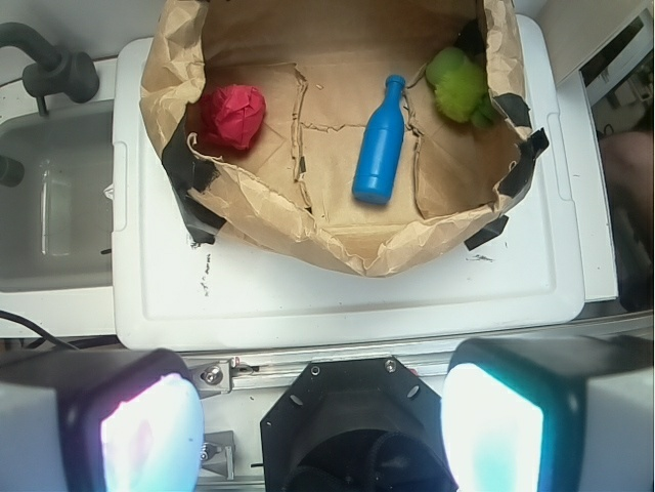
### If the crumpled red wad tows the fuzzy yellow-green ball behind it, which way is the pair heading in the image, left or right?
Left

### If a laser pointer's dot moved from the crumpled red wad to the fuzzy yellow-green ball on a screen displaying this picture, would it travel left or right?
Right

